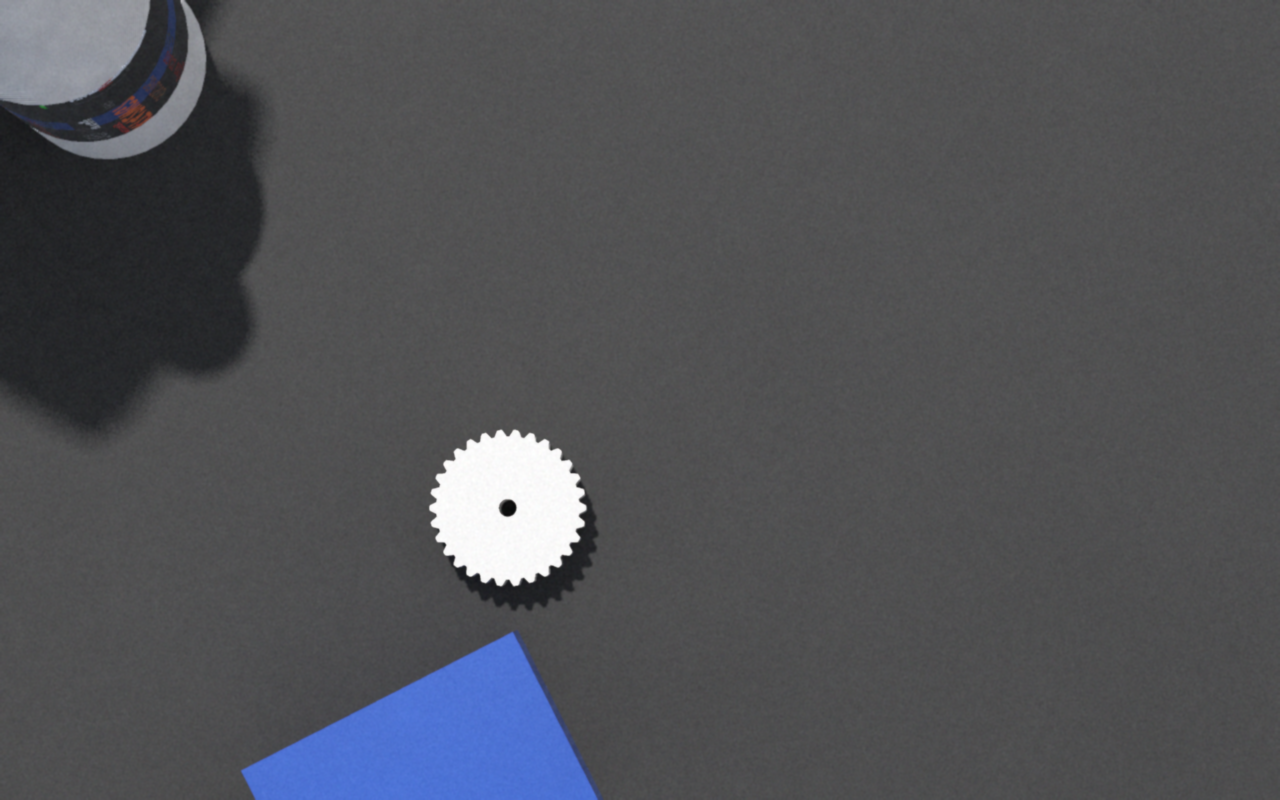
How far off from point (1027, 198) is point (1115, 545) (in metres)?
0.109

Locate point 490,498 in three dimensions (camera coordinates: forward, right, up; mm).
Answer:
(969, -44, -29)

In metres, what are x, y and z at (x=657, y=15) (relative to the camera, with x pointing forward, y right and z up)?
(0.997, 0.005, 0.118)

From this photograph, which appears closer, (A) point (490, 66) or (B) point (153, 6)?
(B) point (153, 6)

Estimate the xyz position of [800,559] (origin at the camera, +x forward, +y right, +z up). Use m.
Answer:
(0.988, 0.049, -0.048)

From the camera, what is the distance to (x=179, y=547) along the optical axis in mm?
988

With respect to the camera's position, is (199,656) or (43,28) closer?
(43,28)

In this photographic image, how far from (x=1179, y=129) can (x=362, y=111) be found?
0.819 ft

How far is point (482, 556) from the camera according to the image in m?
0.968

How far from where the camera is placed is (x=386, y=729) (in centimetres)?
94.6

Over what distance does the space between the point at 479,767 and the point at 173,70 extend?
220mm

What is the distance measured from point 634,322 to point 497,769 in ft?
0.473

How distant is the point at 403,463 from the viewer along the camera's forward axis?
3.246 ft

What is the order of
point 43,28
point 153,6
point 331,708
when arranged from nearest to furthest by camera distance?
point 43,28 < point 153,6 < point 331,708

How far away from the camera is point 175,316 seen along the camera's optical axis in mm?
992

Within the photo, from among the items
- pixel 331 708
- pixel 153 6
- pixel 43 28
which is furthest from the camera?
pixel 331 708

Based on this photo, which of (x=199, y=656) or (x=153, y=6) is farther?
(x=199, y=656)

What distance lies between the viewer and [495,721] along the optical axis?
3.105 ft

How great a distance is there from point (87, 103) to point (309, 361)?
0.132 meters

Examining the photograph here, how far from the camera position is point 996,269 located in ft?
3.257

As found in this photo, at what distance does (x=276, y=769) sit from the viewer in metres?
0.946

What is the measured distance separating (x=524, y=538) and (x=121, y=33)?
0.204m

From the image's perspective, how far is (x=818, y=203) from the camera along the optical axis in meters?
0.994
